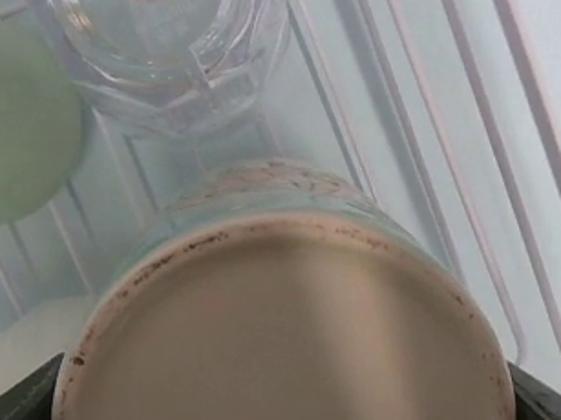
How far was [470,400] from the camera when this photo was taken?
0.359 feet

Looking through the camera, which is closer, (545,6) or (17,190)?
(17,190)

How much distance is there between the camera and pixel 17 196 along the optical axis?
0.240m

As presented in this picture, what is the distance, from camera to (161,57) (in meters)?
0.194

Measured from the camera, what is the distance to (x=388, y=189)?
29.8cm

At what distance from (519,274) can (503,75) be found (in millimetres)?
83

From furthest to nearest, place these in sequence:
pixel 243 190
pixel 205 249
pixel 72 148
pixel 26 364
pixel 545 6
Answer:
pixel 545 6 → pixel 72 148 → pixel 26 364 → pixel 243 190 → pixel 205 249

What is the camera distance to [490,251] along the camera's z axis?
0.983ft

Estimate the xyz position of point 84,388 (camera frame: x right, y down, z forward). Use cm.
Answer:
(-2.9, 2.7, 10.6)

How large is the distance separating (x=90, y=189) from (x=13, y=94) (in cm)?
8.9

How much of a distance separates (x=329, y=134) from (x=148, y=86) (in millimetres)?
116

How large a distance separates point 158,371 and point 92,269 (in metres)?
0.203

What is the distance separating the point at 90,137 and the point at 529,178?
18.1 centimetres

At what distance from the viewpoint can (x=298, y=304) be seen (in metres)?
0.105

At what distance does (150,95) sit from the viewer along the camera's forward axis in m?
0.195

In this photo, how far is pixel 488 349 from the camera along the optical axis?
0.109 meters

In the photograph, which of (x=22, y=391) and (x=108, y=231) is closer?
(x=22, y=391)

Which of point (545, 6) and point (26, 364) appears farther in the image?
point (545, 6)

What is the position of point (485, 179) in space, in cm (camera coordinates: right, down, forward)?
(8.5, -1.2, 29.8)

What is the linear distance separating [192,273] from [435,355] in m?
0.039

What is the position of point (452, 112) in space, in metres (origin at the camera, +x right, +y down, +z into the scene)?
(0.070, -0.039, 0.296)

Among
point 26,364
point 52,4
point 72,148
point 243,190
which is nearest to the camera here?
point 243,190

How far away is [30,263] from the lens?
11.78 inches
